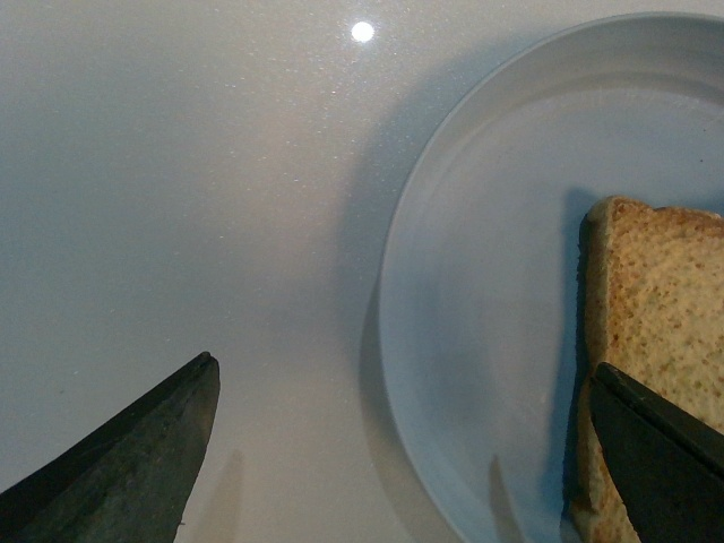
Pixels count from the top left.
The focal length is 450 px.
Prompt: Sideways move to line up with the bread at pixel (662, 307), please.
[A] left 88mm [B] right 88mm
Response: B

Prompt: How deep is the bread at pixel (662, 307) relative to the fingertips, in the gripper's pointing direction?
[A] 42mm [B] 82mm
Response: A

Prompt: The plate at pixel (487, 260) within 40mm of the fingers' ends?
[A] Yes [B] No
Response: B

